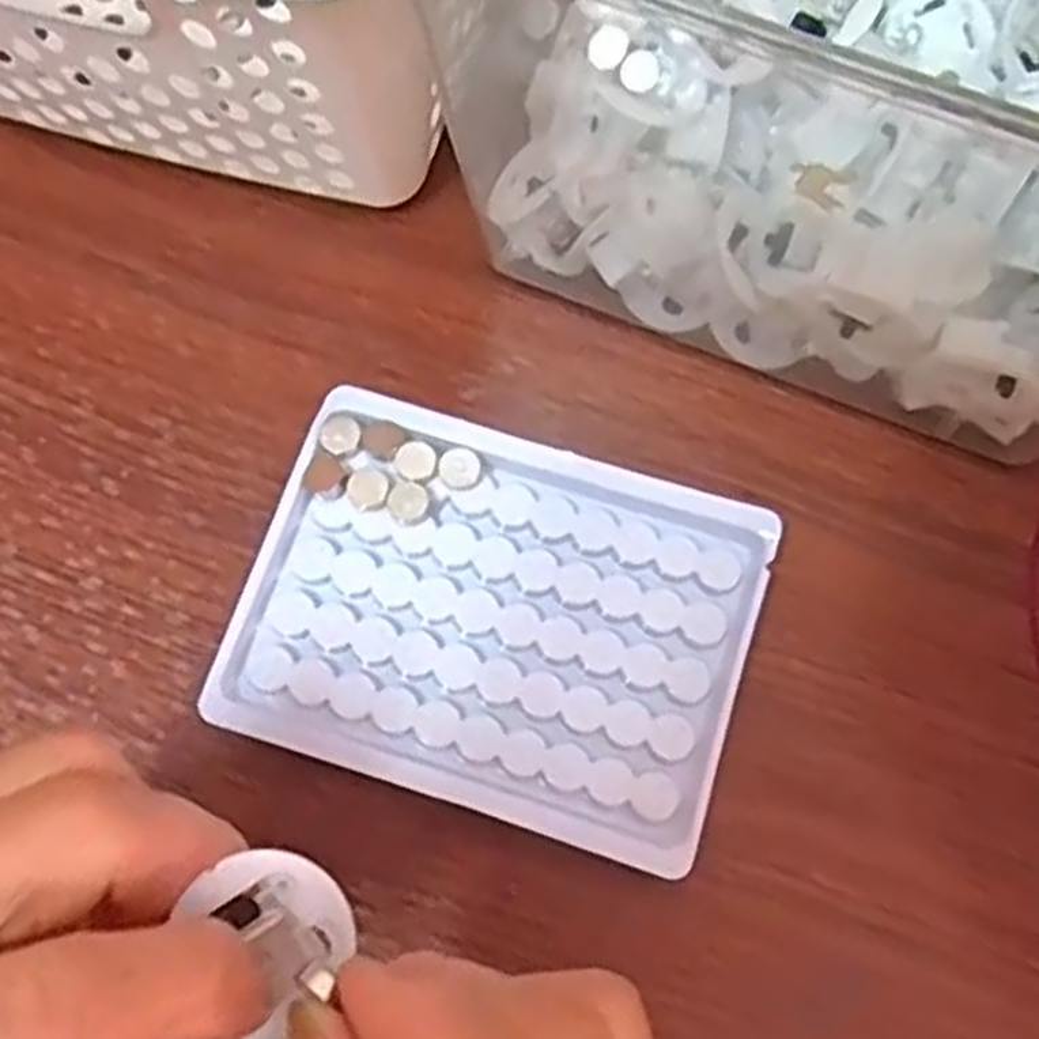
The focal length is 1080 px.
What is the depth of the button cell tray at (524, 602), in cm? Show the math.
Edge pixels: (263, 542), (735, 701)
Actual size ≈ 13.3 cm
Size in the image = sqrt((735 - 263)^2 + (701 - 542)^2) = 498 px
Distance = focal length * actual size / size in the image = 1080 * 13.3 / 498 = 28.8 cm
